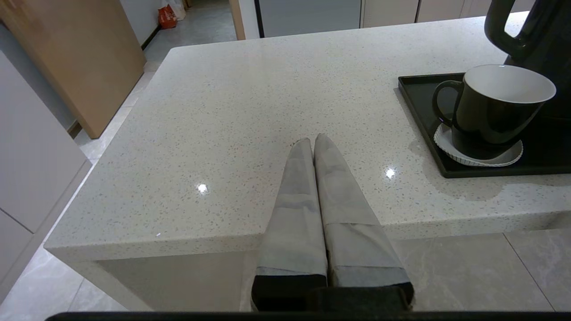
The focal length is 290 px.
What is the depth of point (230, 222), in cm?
37.6
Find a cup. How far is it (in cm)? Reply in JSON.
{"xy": [504, 92], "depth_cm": 35.0}
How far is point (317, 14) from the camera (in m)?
1.617
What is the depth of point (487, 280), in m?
1.004
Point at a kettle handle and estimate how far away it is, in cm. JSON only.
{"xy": [512, 45], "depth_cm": 39.5}
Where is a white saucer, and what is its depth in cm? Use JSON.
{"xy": [510, 155], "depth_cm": 36.8}
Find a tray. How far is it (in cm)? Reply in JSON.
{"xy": [546, 135], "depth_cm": 42.3}
